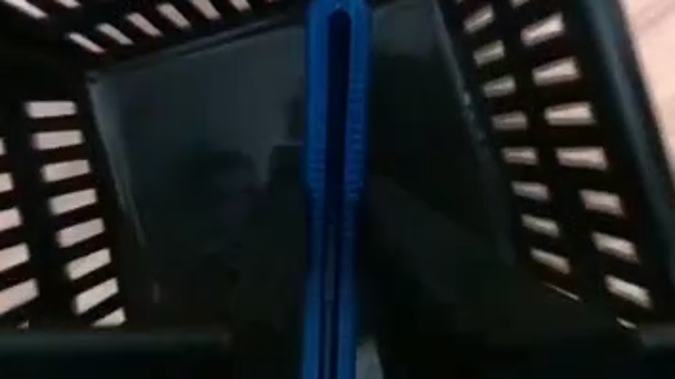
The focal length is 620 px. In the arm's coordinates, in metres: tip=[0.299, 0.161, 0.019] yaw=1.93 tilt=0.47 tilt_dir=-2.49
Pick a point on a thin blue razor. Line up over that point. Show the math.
Thin blue razor: at (334, 183)
Going straight down, the gripper lands at: (335, 210)
Offset right in the picture ≈ 0.000 m
Offset up in the picture ≈ 0.005 m
Picture right, in the arm's axes = (cos(yaw), sin(yaw)) = (cos(1.93), sin(1.93)) = (-0.352, 0.936)
Picture up, in the arm's axes = (-sin(yaw), cos(yaw)) = (-0.936, -0.352)
Move = offset right * picture right + offset up * picture up = 0.000 * (-0.352, 0.936) + 0.005 * (-0.936, -0.352) = (-0.005, -0.002) m
Target = tip + move = (0.299, 0.161) + (-0.005, -0.002) = (0.294, 0.159) m
Distance to move = sqrt((-0.005)^2 + (-0.002)^2) = 0.005 m
Lined up before moving (within 0.02 m)? 0.005 < 0.02, so yes
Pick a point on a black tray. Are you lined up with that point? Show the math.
Black tray: at (256, 117)
Going straight down, the gripper lands at: (335, 210)
Offset right in the picture ≈ -0.020 m
Offset up in the picture ≈ 0.019 m
Picture right, in the arm's axes = (cos(yaw), sin(yaw)) = (cos(1.93), sin(1.93)) = (-0.352, 0.936)
Picture up, in the arm's axes = (-sin(yaw), cos(yaw)) = (-0.936, -0.352)
Move = offset right * picture right + offset up * picture up = -0.020 * (-0.352, 0.936) + 0.019 * (-0.936, -0.352) = (-0.011, -0.025) m
Target = tip + move = (0.299, 0.161) + (-0.011, -0.025) = (0.288, 0.136) m
Distance to move = sqrt((-0.011)^2 + (-0.025)^2) = 0.027 m
Lined up (within 0.02 m)? 0.027 >= 0.02, so no
